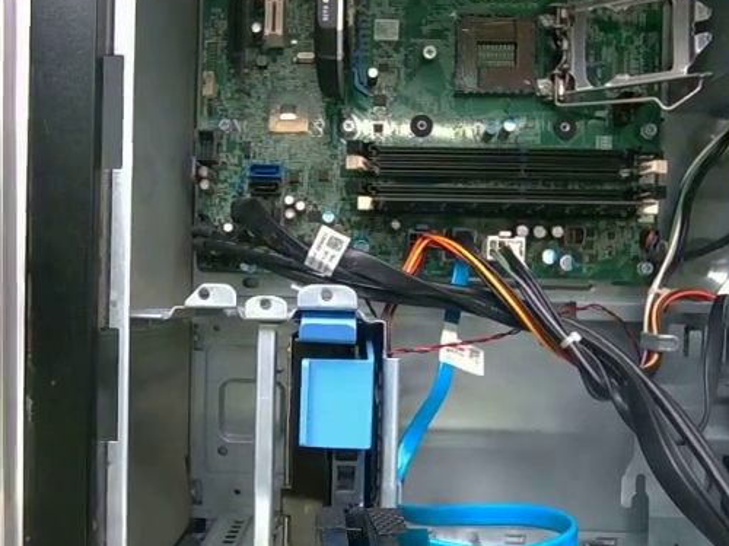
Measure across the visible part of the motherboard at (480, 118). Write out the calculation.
Physical size ≈ 24.2 cm
Opposite edges: (199, 117), (661, 120)
Size in pixels = sqrt((661 - 199)^2 + (120 - 117)^2) = 462 px
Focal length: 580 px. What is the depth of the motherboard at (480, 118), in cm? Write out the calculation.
Depth = focal length * physical size / size in pixels = 580 * 24.2 / 462 = 30.4 cm
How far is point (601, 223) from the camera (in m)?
0.301
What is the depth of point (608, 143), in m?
0.301
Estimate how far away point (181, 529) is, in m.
0.295
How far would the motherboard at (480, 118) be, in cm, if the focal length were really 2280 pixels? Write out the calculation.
Depth = focal length * physical size / size in pixels = 2280 * 24.2 / 462 = 119.4 cm
